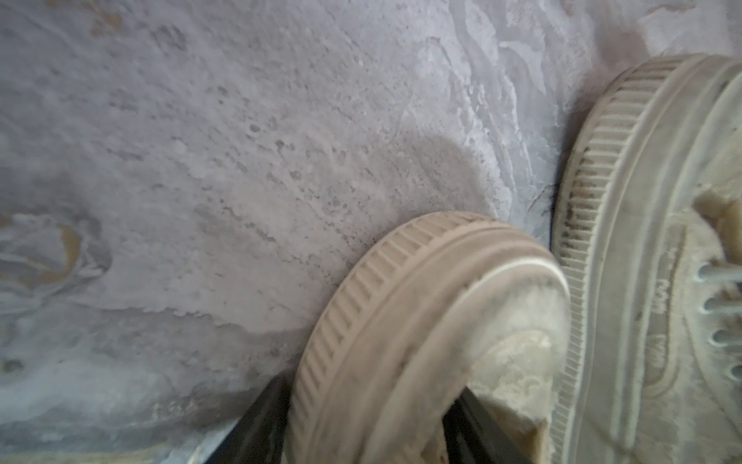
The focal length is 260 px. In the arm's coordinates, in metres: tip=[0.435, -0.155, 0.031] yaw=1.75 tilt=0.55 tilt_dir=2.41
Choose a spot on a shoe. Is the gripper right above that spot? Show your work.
Shoe: at (647, 231)
Where the gripper would land: (350, 363)
Gap right in the picture ~ 0.125 m
Gap up in the picture ~ 0.050 m
Picture right, in the arm's axes = (cos(yaw), sin(yaw)) = (cos(1.75), sin(1.75)) = (-0.178, 0.984)
Picture up, in the arm's axes = (-sin(yaw), cos(yaw)) = (-0.984, -0.178)
Move = gap right * picture right + gap up * picture up = 0.125 * (-0.178, 0.984) + 0.050 * (-0.984, -0.178) = (-0.071, 0.114) m
New position = tip + move = (0.435, -0.155) + (-0.071, 0.114) = (0.364, -0.041) m
Distance to move = sqrt((-0.071)**2 + 0.114**2) = 0.134 m
Lined up (within 0.02 m)? 0.134 >= 0.02, so no
